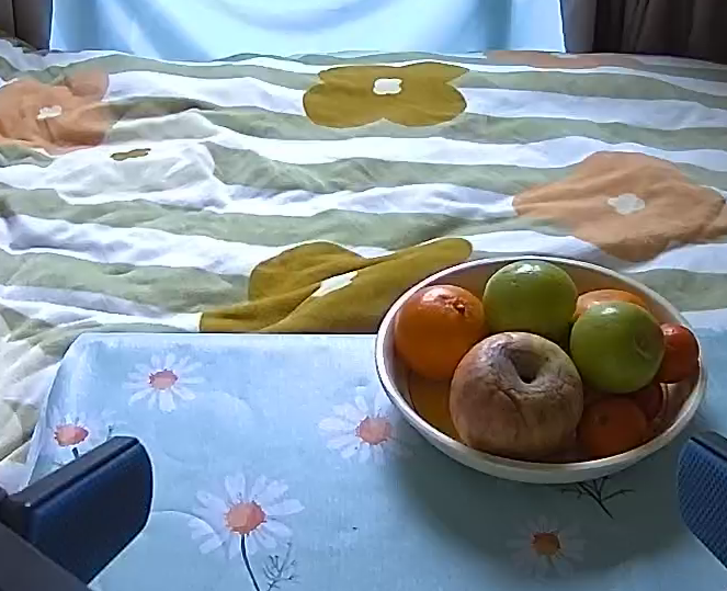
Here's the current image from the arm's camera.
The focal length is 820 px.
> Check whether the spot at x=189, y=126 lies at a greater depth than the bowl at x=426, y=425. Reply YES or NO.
YES
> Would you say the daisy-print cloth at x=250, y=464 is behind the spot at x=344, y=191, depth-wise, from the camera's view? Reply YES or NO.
NO
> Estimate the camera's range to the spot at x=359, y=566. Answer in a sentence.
The z-distance from the camera to the spot at x=359, y=566 is 0.405 meters.
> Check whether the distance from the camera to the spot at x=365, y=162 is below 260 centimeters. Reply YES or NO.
YES
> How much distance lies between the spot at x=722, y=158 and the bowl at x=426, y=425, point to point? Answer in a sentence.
Taking depth into account, the spot at x=722, y=158 and the bowl at x=426, y=425 are 0.904 meters apart.
